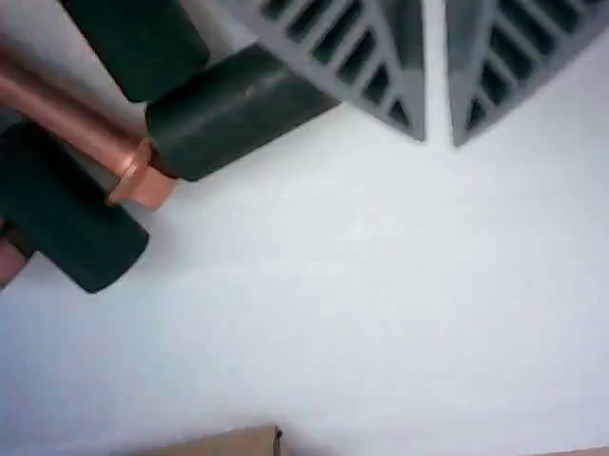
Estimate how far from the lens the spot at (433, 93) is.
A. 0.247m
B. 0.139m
A
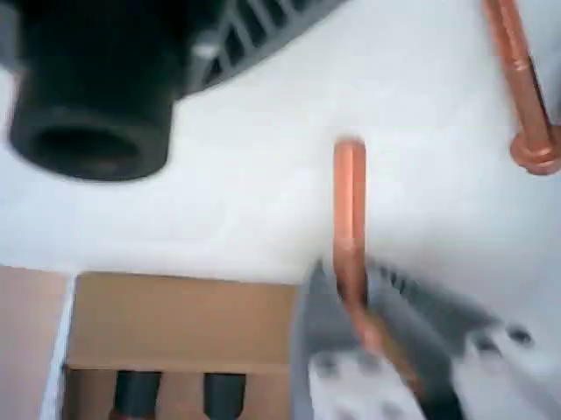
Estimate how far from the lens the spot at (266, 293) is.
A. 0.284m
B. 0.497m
A
